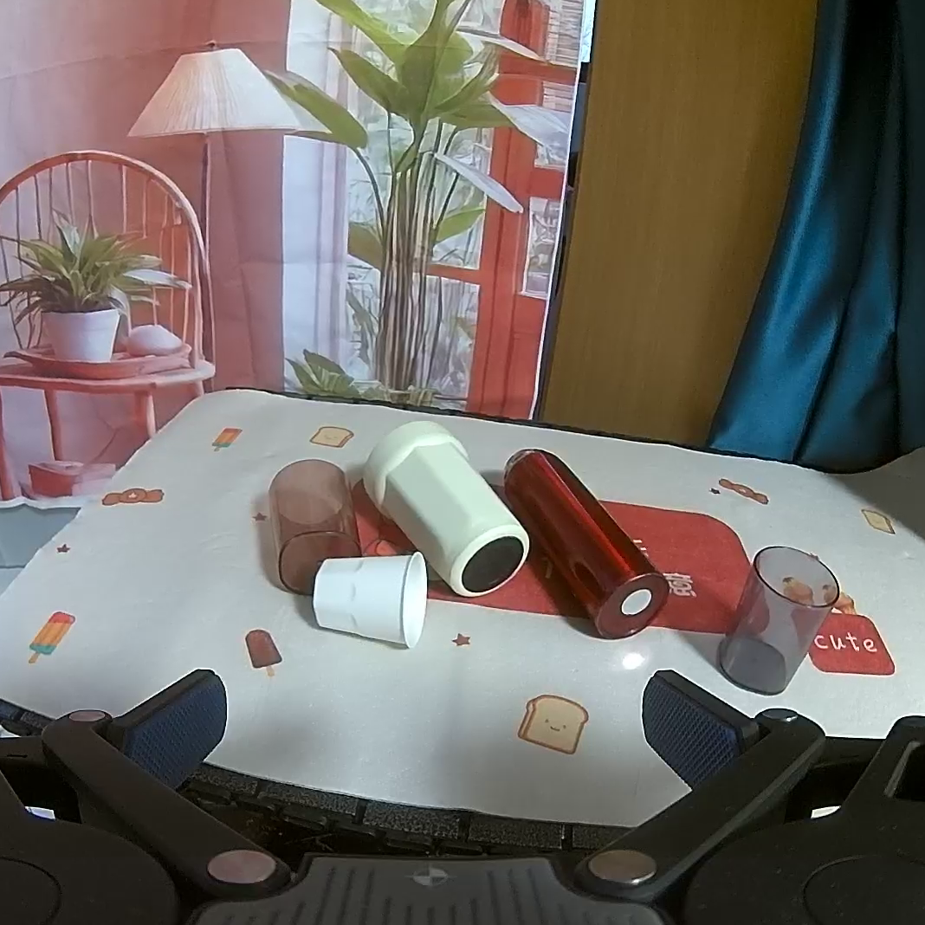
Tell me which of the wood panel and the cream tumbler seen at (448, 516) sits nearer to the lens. The cream tumbler.
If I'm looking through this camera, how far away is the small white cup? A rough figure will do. About 17 in.
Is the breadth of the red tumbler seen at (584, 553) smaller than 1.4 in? No.
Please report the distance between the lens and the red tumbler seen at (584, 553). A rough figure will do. About 19 in.
